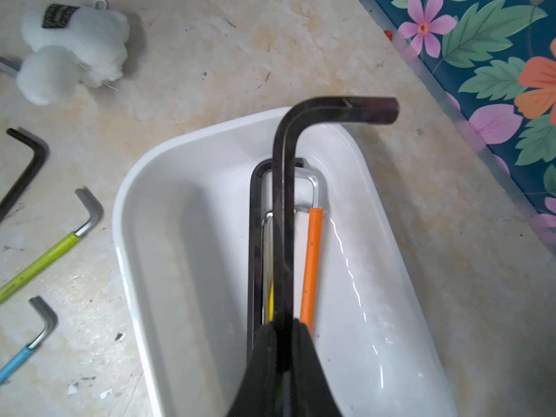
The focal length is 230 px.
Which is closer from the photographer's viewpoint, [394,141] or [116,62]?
[116,62]

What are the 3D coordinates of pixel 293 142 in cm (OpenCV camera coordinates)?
(0.5, -2.0, 7.7)

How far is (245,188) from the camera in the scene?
0.697 ft

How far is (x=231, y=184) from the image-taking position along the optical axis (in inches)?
8.28

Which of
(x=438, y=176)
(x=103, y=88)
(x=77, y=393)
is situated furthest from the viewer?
(x=438, y=176)

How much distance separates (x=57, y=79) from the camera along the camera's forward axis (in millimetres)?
168

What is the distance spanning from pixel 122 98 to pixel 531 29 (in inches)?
13.98

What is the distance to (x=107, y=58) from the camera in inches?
7.34

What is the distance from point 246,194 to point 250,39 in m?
0.153

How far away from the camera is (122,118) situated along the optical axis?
0.689 ft

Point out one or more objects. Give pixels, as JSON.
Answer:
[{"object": "black hex key", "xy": [285, 216]}, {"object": "white storage box", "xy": [156, 223]}]

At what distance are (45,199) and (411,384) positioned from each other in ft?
1.035

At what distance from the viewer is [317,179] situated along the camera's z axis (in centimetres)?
21.3

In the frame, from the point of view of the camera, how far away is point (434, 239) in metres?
0.233

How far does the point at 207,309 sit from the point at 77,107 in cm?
20.6

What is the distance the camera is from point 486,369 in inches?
8.65

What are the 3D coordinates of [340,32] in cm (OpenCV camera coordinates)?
(6.7, -17.9, 25.4)
